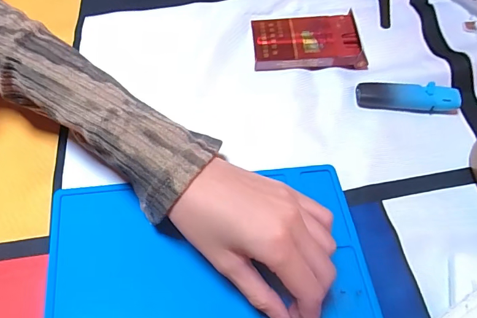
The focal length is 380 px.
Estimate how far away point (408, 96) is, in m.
0.34
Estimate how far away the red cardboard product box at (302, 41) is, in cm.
37.0
